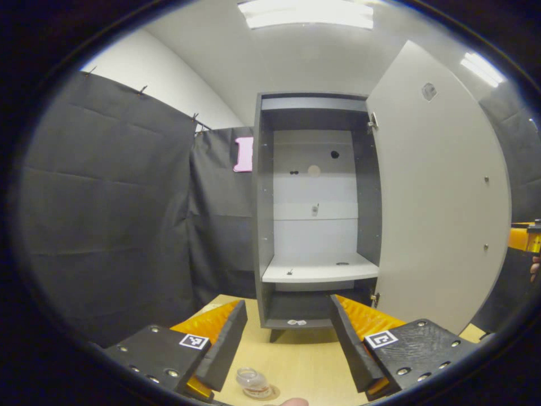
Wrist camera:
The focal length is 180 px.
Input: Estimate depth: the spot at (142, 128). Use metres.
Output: 0.84
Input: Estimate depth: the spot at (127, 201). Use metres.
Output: 0.77
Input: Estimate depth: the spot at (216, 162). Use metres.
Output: 1.24
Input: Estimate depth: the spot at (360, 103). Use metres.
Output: 0.47
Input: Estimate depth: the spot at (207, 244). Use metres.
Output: 1.13
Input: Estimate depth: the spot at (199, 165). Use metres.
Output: 1.22
